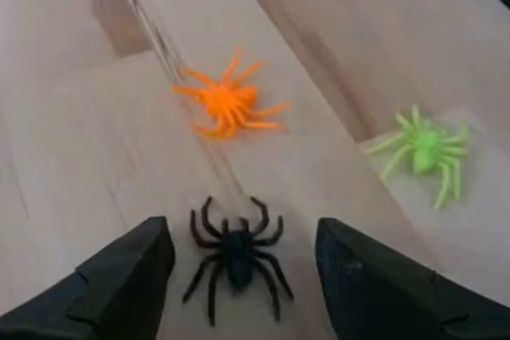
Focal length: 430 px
Suppose a gust pushed the green spider at pixel 423,150 rightward in the camera's view. Would that bring it nearer to the orange spider at pixel 229,101 side to side? no
Would the claim 'the orange spider at pixel 229,101 sits to the left of the green spider at pixel 423,150 from the camera's view' be accurate? yes
